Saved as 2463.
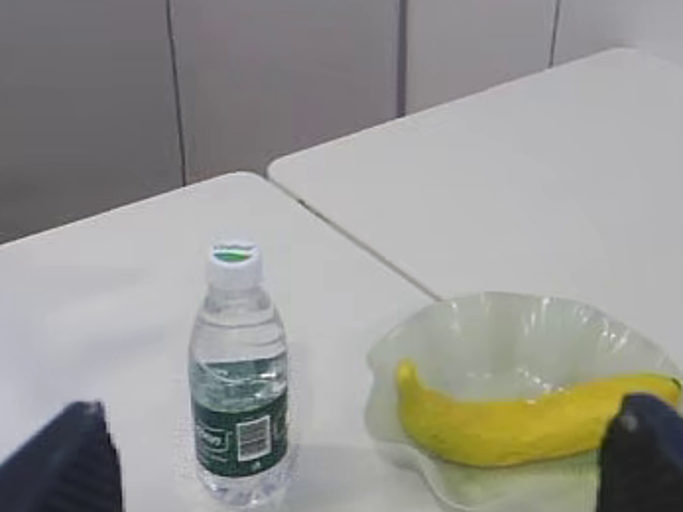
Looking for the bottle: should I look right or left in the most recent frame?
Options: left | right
left
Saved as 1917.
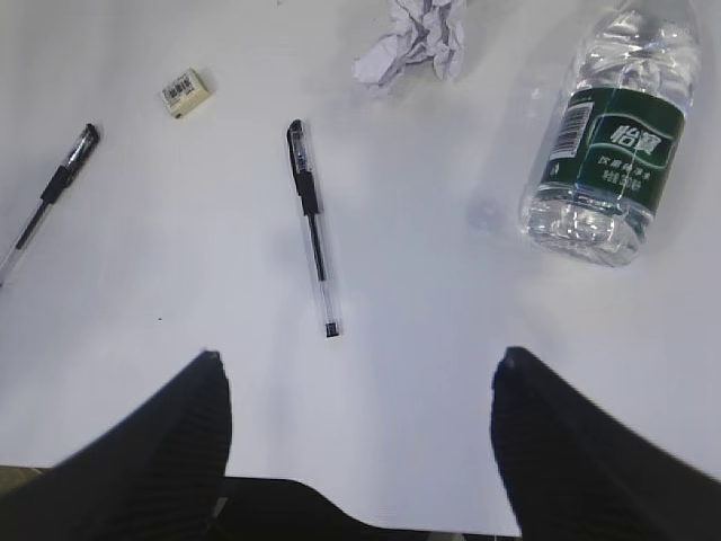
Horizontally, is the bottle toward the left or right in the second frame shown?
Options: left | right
right
